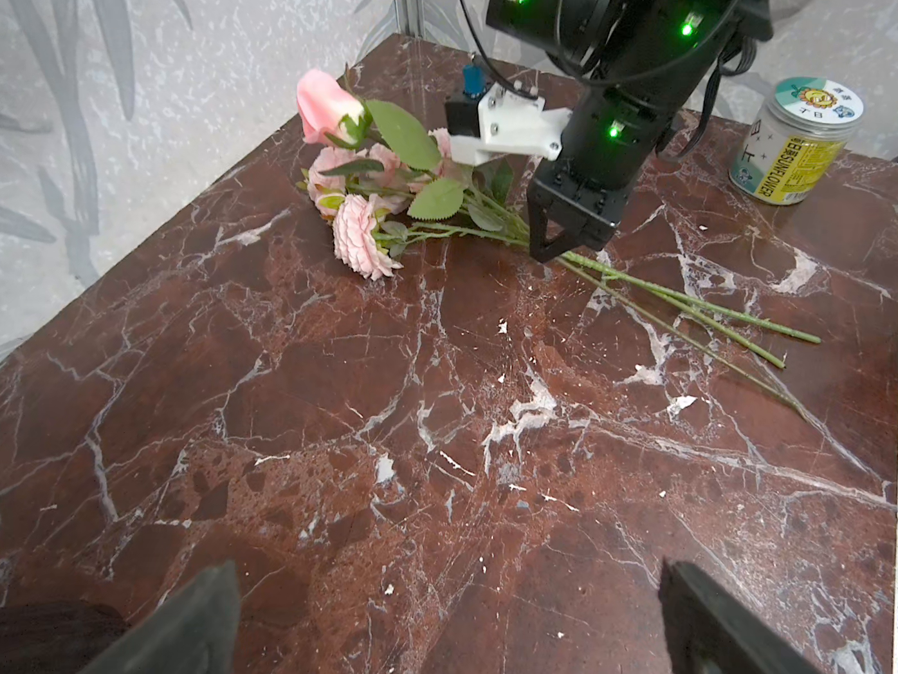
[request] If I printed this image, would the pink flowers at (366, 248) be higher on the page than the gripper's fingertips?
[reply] Yes.
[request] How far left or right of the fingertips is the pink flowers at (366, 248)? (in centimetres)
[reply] 7.5 cm to the left, roughly.
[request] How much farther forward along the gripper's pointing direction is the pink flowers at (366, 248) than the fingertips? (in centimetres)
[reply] 32.5 cm along the approach axis.
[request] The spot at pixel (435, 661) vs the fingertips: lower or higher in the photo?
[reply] The spot at pixel (435, 661) is lower in the photo.
